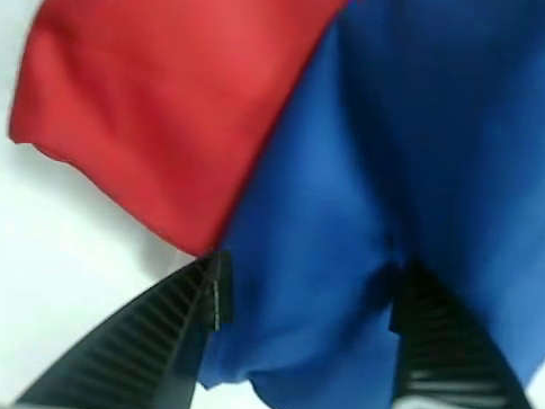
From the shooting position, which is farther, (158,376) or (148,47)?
(148,47)

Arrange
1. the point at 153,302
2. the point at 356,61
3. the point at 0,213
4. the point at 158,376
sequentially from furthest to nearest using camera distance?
the point at 0,213 > the point at 356,61 > the point at 153,302 > the point at 158,376

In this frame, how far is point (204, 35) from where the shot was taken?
14.1 centimetres

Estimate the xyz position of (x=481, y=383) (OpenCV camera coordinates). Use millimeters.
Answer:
(35, 30, 87)

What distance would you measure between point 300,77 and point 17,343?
0.154m

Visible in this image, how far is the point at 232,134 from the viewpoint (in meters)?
0.148

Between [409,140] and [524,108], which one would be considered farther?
[409,140]

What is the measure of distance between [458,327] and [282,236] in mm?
53

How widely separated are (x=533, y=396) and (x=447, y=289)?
0.162 m

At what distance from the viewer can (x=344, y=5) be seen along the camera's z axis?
13.9 centimetres

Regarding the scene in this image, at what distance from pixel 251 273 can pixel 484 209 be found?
6.5 centimetres

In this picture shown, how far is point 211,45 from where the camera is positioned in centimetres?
14.1

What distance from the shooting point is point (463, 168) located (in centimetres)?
11.5

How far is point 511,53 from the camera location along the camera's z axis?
10.4cm

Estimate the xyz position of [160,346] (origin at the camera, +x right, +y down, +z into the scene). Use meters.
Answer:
(-0.022, 0.027, 0.098)

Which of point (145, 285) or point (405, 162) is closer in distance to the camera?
point (405, 162)

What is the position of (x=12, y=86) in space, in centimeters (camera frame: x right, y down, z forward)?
(-8.8, -4.0, 17.1)

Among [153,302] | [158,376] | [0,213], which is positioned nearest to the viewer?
[158,376]

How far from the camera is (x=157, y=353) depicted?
0.314ft

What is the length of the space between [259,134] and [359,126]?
30 millimetres

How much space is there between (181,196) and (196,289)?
40mm

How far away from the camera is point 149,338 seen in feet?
0.327

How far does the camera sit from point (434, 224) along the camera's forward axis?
125 mm
